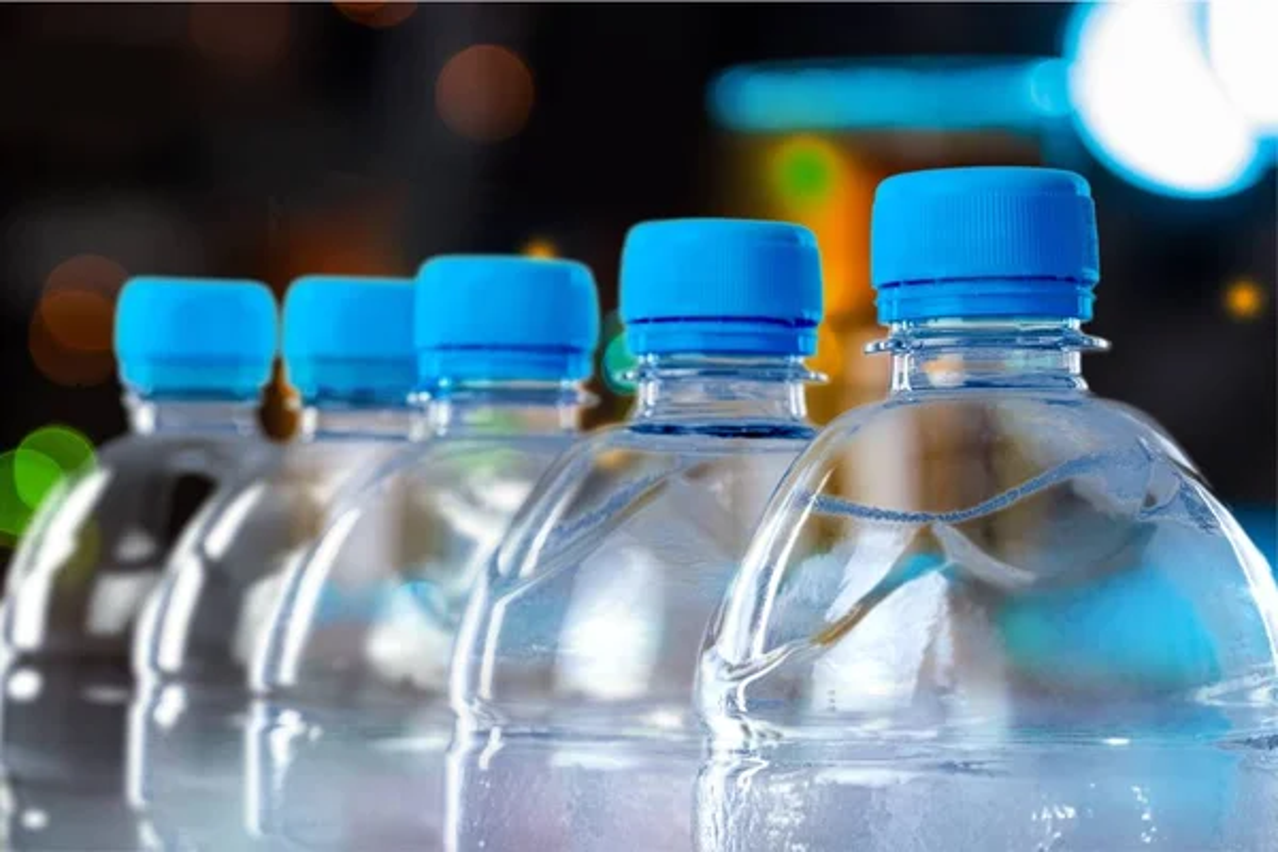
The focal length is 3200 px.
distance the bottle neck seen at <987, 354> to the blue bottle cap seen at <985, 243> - 2.1 cm
